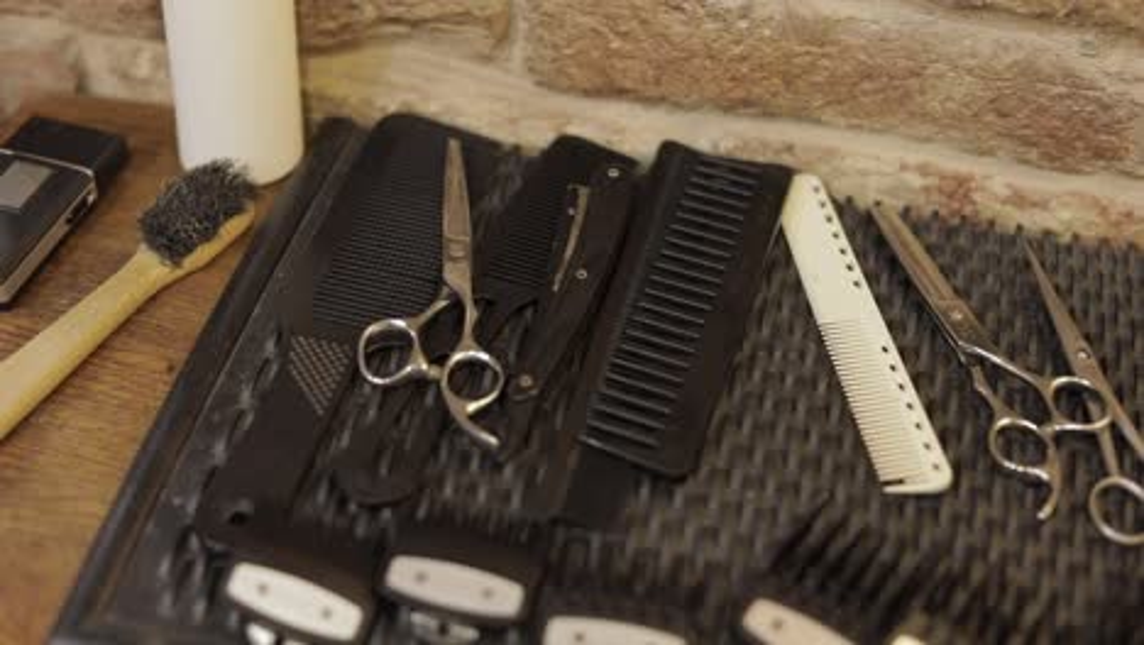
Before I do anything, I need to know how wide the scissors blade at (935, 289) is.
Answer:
approx. 0.5in
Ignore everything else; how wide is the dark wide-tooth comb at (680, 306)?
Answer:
approx. 2.5in
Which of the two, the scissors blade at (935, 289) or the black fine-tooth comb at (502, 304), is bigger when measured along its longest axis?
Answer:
the black fine-tooth comb
